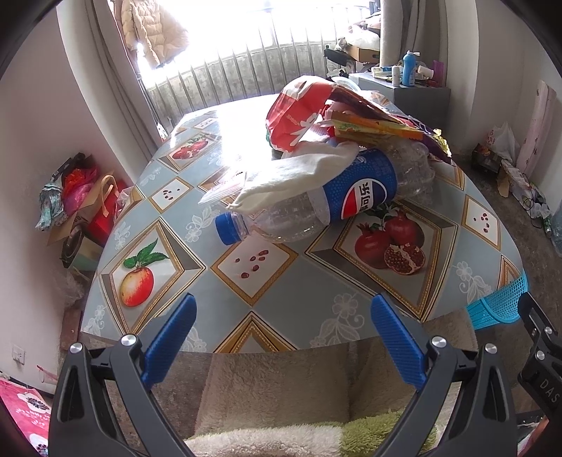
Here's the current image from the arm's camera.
**Question:** Give me the depth of the spot at pixel column 234, row 91. Tell me briefly.
**Answer:** The spot at pixel column 234, row 91 sits about 183.6 cm away.

**Question:** How far back is the spot at pixel column 223, row 95 relative to the spot at pixel column 251, row 146, as seen by the camera? Tell me briefly.
**Answer:** The spot at pixel column 223, row 95 is farther by 148.9 cm.

**Question:** Report the point-to-point distance between the spot at pixel column 177, row 113 and the spot at pixel column 101, row 274. Tell me briefly.
**Answer:** Roughly 234.2 cm in a straight line.

**Question:** From where the camera stands, is the spot at pixel column 366, row 200 or the spot at pixel column 101, row 274 closer? Tell me briefly.
**Answer:** It's the spot at pixel column 366, row 200.

**Question:** What distance is the spot at pixel column 225, row 416 from the camera at? Tell me briefly.
**Answer:** 16.4 cm from the camera.

**Question:** Has the spot at pixel column 177, row 113 got more than 90 cm of space between it and the camera? Reply YES or NO.
**Answer:** YES.

